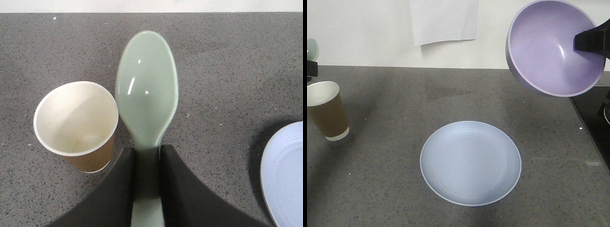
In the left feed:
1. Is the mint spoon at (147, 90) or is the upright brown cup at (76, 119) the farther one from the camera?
The upright brown cup is more distant.
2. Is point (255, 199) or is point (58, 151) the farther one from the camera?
Point (255, 199) is more distant.
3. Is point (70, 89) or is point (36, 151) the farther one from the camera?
Point (36, 151) is more distant.
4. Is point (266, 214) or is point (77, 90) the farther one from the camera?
Point (266, 214) is more distant.
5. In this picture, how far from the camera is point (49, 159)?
It's roughly 0.35 m from the lens.
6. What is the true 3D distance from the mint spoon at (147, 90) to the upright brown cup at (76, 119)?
Estimated: 0.20 m.
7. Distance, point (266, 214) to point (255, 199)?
Best guess: 0.02 m.
